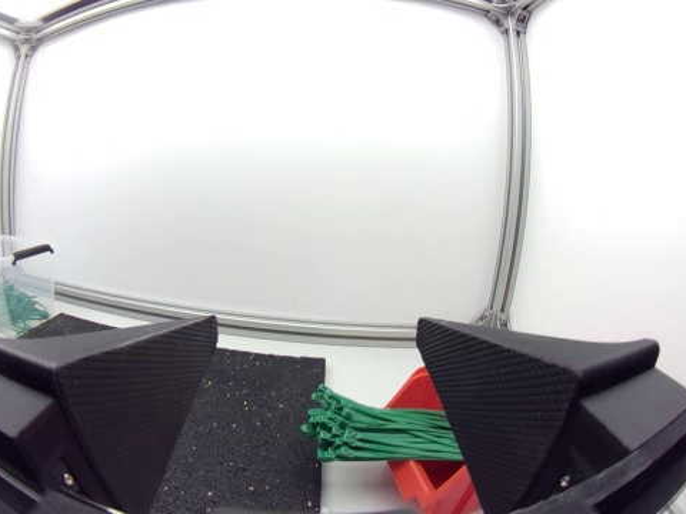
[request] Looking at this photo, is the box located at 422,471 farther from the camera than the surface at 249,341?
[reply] No
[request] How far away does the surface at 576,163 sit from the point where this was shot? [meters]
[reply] Around 0.43 m.
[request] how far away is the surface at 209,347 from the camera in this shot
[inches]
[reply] Approximately 4 in.
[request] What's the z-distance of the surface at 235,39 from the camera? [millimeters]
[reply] 540 mm, roughly.
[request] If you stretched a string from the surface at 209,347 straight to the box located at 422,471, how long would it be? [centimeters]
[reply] About 26 cm, straight-line.
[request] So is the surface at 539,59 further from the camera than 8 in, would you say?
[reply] Yes
